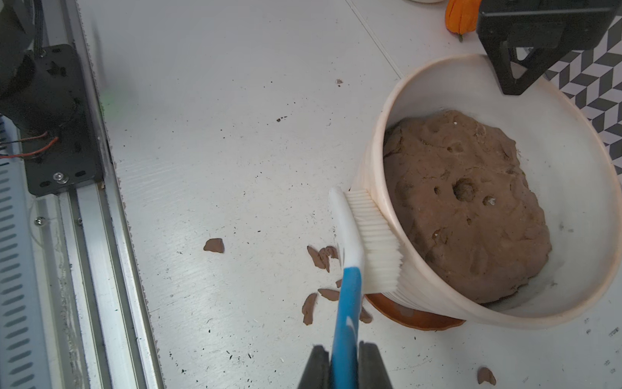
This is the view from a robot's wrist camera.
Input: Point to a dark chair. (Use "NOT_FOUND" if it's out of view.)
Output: NOT_FOUND
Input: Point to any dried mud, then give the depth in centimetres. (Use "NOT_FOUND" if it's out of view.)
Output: (322, 257), 31.9 cm
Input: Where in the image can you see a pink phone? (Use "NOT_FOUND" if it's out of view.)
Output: NOT_FOUND
